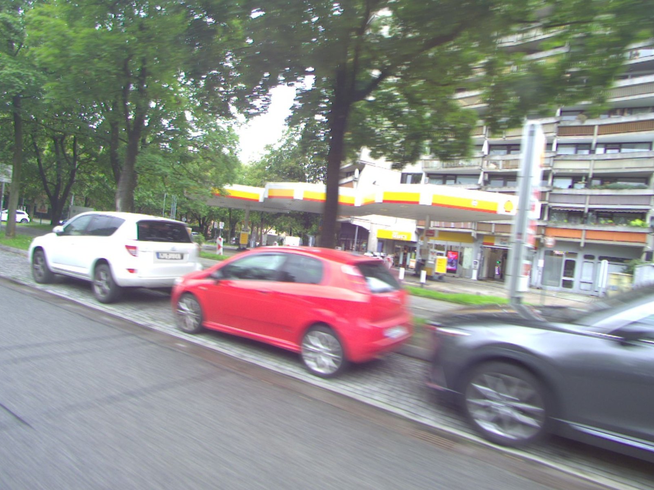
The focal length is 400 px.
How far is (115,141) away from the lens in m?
23.2

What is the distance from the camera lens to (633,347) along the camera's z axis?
3106 mm

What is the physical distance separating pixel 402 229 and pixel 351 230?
594 cm

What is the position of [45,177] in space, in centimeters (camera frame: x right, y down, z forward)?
(-1997, -461, 2971)

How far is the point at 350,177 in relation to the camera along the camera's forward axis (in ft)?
130

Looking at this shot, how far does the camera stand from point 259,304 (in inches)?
213

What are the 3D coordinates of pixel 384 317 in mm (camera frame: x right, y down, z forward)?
(718, 866, 4962)

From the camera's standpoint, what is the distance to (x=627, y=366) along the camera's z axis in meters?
3.08

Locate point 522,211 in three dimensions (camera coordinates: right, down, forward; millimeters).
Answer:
(5665, -940, 11478)

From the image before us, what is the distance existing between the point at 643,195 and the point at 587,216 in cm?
431

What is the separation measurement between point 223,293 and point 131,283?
8.58 feet

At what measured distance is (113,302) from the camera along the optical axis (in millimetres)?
7797

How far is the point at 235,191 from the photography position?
31670 millimetres

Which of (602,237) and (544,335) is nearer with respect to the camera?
(544,335)

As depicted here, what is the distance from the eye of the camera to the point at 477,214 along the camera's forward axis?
24.7 m

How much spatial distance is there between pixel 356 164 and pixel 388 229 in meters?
30.9

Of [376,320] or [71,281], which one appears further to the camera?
[71,281]

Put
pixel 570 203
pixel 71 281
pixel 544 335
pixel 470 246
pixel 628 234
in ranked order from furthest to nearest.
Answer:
pixel 470 246, pixel 570 203, pixel 628 234, pixel 71 281, pixel 544 335

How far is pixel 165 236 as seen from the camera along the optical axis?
8500 millimetres

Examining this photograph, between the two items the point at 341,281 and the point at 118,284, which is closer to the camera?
the point at 341,281

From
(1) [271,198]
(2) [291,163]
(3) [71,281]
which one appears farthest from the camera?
(2) [291,163]

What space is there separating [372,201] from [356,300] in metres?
19.5

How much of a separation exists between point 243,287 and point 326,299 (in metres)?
1.38
